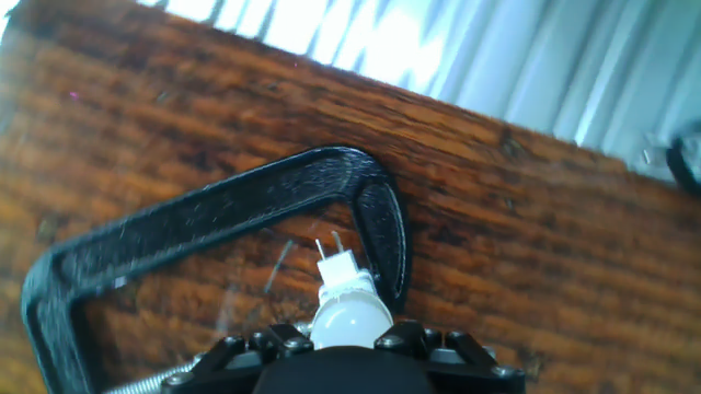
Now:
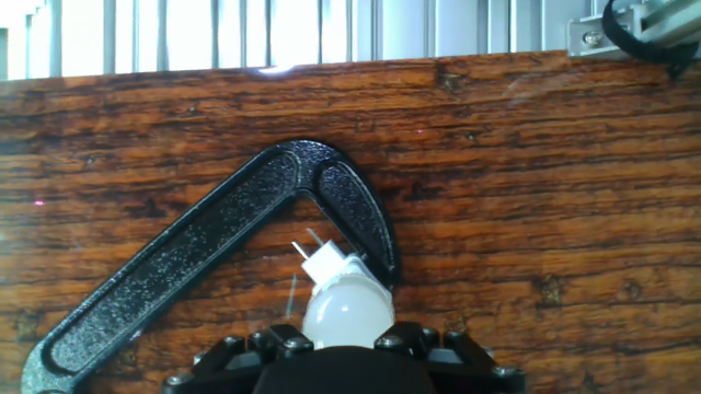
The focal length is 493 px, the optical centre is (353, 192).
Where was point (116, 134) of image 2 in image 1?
[195, 81]
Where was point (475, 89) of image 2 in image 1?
[531, 163]
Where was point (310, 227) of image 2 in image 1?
[336, 231]
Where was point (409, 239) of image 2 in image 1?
[421, 274]
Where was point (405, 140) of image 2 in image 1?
[450, 185]
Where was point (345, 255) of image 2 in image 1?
[359, 268]
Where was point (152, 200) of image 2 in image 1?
[205, 154]
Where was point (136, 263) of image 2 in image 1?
[169, 207]
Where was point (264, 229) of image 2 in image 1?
[294, 217]
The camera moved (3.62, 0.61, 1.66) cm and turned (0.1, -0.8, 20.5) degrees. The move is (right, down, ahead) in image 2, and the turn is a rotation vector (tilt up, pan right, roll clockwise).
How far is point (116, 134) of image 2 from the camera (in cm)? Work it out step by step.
In image 1: (195, 81)
Lens distortion: small
Corrected for the turn = (195, 81) rotated by (-0.1, 0.8, -20.5) degrees = (174, 143)
Shift in x = 174 - 116 = 58 px
Pixels from centre = 174 - 353 = -179 px
Depth = (focal length * move right - pixels from centre * move ahead) / shift = (493 * 3.62 - (-179) * 1.66) / 58 = (1784.66 - (-297.14)) / 58 = 2081.8 / 58 = 35.9 cm
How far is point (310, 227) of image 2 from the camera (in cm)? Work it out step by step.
In image 1: (336, 231)
Lens distortion: small
Corrected for the turn = (336, 231) rotated by (-0.1, 0.8, -20.5) degrees = (358, 234)
Shift in x = 358 - 310 = 48 px
Pixels from centre = 358 - 353 = 5 px
Depth = (focal length * move right - pixels from centre * move ahead) / shift = (493 * 3.62 - 5 * 1.66) / 48 = (1784.66 - 8.3) / 48 = 1776.36 / 48 = 37.0 cm
